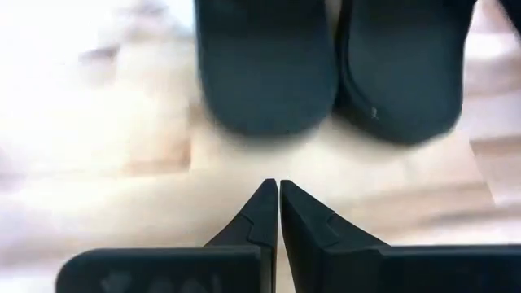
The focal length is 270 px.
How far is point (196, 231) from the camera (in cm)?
14.4
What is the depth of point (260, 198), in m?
0.085
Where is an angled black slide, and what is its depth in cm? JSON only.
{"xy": [266, 48], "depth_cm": 15.7}
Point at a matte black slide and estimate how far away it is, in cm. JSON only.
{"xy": [402, 36], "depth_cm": 16.7}
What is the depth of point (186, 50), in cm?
18.1
